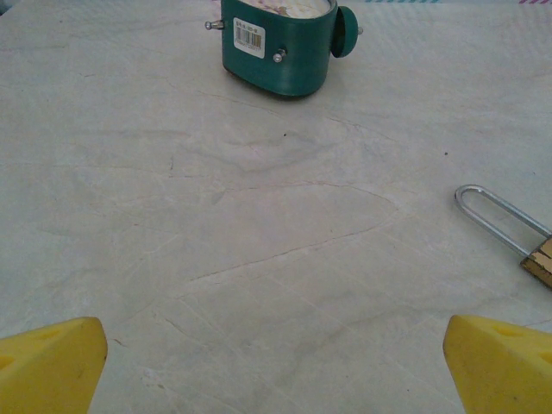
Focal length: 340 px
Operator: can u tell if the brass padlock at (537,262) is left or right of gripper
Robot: right
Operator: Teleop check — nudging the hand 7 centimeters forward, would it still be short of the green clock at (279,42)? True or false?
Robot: True
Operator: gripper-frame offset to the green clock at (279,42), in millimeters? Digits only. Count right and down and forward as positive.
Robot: [5, -73, 178]
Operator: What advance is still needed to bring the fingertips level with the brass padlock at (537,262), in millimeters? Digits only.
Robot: 62
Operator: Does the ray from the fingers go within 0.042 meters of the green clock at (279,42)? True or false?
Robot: False
